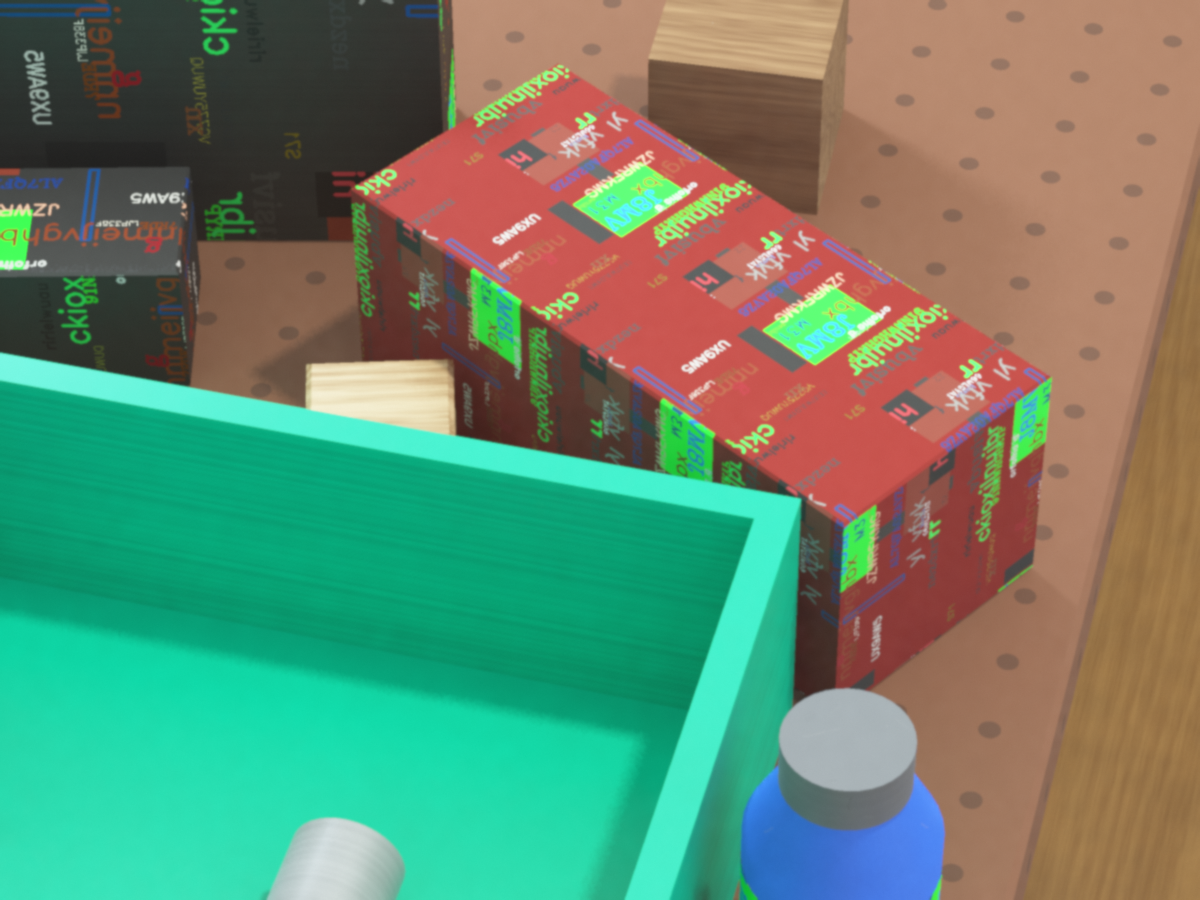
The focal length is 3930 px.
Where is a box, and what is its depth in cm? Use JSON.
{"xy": [710, 357], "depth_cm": 98.7}
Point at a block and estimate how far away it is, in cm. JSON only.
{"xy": [754, 89], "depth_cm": 110.6}
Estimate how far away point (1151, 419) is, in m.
1.950
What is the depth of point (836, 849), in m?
0.857
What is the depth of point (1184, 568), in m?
1.875
